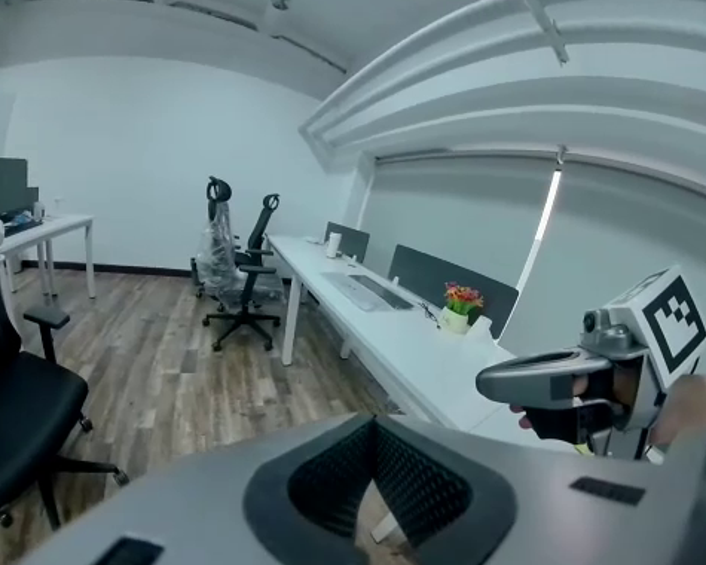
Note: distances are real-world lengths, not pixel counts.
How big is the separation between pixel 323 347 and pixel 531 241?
1700 mm

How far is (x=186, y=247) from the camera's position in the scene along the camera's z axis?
2.375 m

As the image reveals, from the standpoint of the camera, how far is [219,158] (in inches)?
87.87

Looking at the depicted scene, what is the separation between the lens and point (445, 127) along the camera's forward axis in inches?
52.22

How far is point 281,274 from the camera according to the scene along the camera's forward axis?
3022 millimetres

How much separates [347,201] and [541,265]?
189.7cm

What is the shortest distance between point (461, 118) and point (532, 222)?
81.8 cm

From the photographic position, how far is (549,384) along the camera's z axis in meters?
0.112

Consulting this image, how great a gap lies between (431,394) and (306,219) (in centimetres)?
281.4

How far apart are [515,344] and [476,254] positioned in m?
0.576

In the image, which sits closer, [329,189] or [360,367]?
[360,367]

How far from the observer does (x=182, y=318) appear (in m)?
1.694

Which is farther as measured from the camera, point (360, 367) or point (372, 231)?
point (372, 231)

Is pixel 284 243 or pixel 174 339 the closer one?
pixel 174 339

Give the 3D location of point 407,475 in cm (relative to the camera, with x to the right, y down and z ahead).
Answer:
(1.9, 6.9, 6.2)

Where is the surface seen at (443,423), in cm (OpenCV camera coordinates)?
(18.4, 28.7, 38.4)

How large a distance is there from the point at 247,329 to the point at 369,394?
1176mm

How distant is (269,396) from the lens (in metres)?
1.216

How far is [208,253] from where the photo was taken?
1357mm

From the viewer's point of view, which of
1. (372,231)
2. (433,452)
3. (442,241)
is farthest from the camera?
(372,231)

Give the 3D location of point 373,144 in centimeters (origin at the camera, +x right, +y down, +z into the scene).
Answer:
(18.4, -134.6, 203.6)

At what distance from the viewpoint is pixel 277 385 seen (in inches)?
51.80

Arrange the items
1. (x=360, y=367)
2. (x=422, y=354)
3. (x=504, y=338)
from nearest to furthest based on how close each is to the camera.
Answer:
1. (x=422, y=354)
2. (x=504, y=338)
3. (x=360, y=367)
